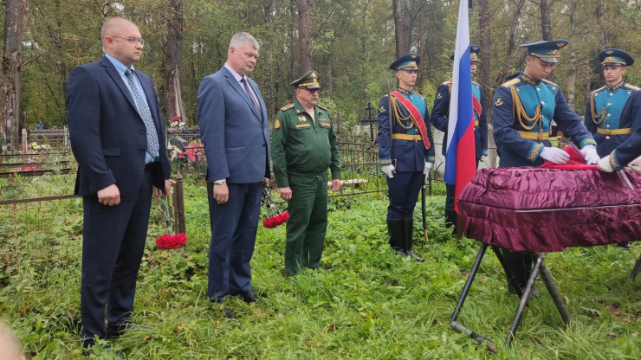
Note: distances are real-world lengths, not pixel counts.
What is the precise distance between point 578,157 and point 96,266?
3.19m

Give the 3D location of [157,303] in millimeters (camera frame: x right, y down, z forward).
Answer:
(-1237, 935, 3375)

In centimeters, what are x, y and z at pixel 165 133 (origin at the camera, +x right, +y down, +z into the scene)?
(-110, -33, 316)

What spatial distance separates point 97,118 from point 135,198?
532 millimetres

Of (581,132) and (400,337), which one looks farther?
(581,132)

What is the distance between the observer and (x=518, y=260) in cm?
315

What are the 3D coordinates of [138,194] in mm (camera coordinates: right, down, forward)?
(-1144, 90, 2795)

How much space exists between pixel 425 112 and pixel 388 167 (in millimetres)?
776

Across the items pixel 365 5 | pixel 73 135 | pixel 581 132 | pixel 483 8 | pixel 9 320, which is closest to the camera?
pixel 73 135

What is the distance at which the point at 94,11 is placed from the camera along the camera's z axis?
624 inches

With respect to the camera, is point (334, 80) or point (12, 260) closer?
point (12, 260)

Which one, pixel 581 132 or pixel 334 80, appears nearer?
pixel 581 132

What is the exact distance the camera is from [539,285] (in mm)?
3613

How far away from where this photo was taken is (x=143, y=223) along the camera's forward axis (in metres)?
2.93

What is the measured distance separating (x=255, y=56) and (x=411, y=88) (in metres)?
2.01

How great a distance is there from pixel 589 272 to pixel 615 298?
575 millimetres

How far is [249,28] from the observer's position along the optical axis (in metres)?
29.2

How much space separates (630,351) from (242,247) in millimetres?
2575

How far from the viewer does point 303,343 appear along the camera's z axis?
2.82 meters

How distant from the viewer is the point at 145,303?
337cm

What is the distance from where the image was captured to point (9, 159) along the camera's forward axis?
1159cm

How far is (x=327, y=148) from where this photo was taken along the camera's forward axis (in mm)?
4098

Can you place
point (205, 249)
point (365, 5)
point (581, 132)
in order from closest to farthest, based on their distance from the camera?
point (581, 132)
point (205, 249)
point (365, 5)
